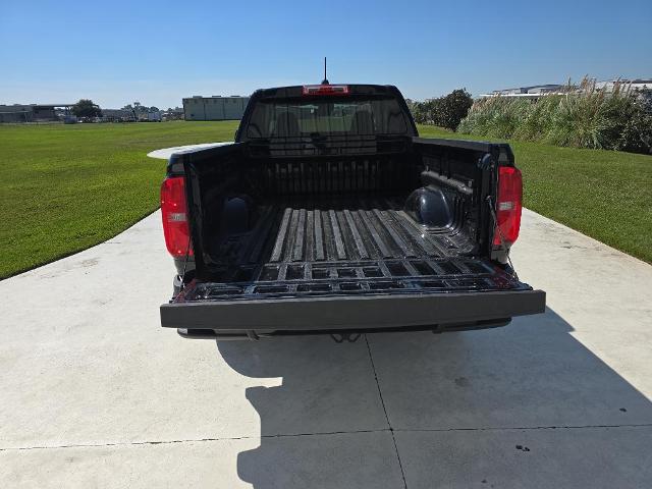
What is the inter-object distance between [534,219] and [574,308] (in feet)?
11.5

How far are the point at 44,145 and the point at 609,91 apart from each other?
31043mm

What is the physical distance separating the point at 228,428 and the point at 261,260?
1077mm

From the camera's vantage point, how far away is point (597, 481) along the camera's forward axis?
2275 millimetres

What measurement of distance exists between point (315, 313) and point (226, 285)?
24.7 inches

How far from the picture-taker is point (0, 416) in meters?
2.93

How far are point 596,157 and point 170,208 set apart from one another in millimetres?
14452

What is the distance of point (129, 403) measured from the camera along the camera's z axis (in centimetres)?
301

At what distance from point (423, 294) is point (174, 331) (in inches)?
99.1

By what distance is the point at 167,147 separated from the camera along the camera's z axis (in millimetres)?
24344

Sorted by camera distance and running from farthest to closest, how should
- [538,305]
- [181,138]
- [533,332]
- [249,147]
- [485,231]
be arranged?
[181,138] > [249,147] > [533,332] > [485,231] > [538,305]

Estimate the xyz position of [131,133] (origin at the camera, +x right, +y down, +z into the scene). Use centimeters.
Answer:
(-1763, -1004, 4188)

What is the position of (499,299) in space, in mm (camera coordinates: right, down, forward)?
(879, 276, 2334)

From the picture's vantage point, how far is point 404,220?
4.06 meters

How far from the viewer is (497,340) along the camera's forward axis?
371cm

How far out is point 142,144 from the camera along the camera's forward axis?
2762 cm

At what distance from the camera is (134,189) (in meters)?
11.4

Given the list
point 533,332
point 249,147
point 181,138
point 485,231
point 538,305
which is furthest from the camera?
point 181,138

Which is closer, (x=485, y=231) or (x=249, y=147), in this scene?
(x=485, y=231)

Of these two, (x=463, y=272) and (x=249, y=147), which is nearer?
(x=463, y=272)

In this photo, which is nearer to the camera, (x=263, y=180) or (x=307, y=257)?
(x=307, y=257)

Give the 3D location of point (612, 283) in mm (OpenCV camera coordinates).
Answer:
(2925, 400, 4703)

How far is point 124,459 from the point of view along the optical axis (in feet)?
8.27
